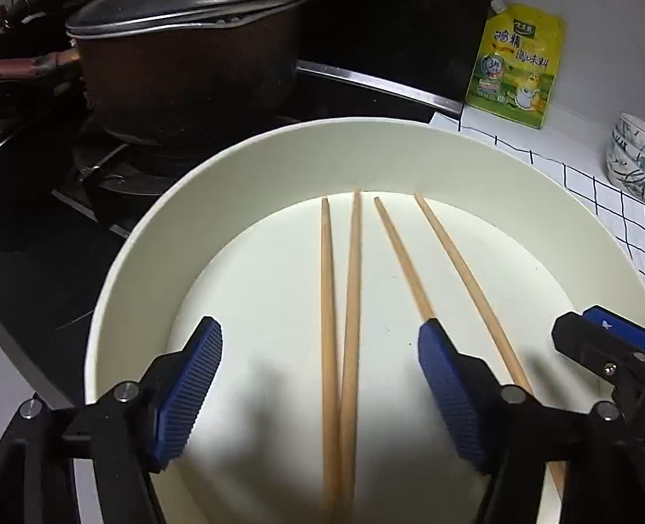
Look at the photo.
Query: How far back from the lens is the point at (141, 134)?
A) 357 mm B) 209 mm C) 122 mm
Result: B
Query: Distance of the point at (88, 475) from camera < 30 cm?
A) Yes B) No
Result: A
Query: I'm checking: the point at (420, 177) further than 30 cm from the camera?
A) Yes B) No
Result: B
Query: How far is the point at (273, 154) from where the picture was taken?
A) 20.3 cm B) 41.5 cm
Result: A
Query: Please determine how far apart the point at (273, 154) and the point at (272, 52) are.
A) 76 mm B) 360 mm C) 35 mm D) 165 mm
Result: A
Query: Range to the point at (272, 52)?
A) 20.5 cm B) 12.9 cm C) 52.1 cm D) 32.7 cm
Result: A
